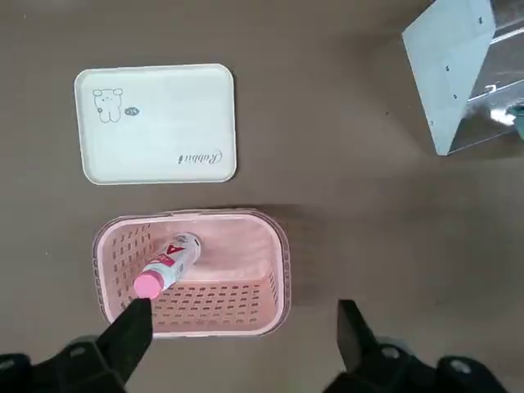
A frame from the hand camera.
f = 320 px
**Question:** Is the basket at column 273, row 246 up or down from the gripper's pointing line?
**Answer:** down

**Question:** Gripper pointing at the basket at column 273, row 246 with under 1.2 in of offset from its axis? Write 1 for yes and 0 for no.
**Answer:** 0

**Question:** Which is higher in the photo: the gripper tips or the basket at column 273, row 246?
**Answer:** the basket at column 273, row 246

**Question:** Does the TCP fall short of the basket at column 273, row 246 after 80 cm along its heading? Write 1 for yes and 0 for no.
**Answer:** 0

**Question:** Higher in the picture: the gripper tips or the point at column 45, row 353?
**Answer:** the gripper tips

